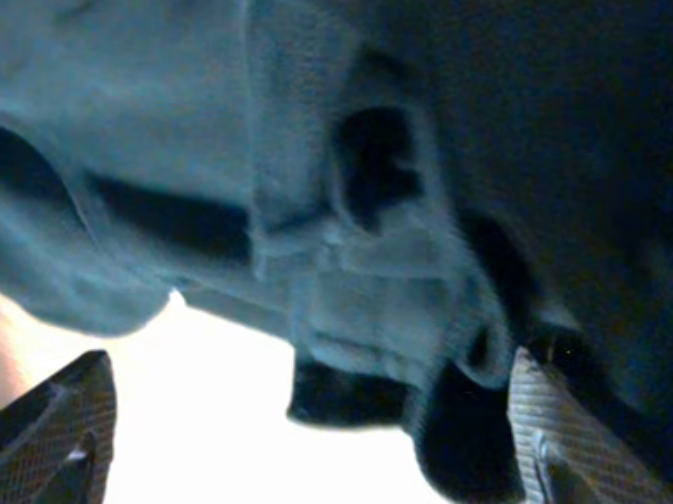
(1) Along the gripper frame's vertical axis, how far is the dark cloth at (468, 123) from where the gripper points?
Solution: up 0.037 m
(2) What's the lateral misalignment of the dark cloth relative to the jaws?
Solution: right 0.030 m
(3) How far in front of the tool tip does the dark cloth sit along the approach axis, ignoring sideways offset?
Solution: approx. 0.030 m
